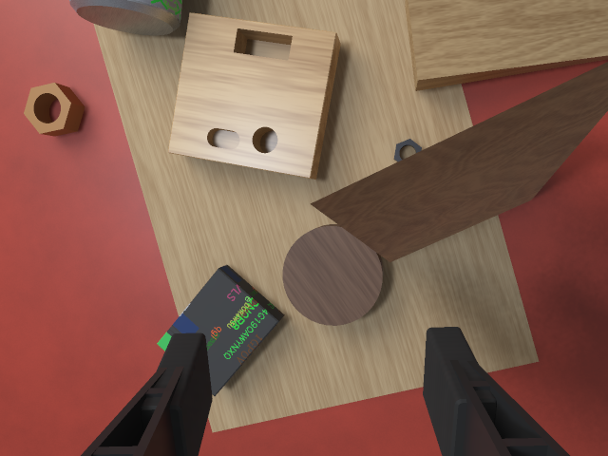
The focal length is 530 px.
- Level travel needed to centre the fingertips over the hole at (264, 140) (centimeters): 10
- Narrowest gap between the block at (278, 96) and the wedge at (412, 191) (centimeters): 3
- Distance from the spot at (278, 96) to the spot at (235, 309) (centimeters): 14
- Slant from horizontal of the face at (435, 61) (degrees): 11
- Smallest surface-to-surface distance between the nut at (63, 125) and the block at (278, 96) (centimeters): 8
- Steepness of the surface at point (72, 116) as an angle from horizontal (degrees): 89
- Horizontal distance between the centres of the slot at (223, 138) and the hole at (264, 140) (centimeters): 3
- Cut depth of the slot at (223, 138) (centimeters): 1
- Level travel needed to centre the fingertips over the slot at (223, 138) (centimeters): 12
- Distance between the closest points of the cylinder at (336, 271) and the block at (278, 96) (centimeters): 3
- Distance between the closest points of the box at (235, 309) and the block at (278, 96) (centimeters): 7
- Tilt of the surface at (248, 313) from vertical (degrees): 90
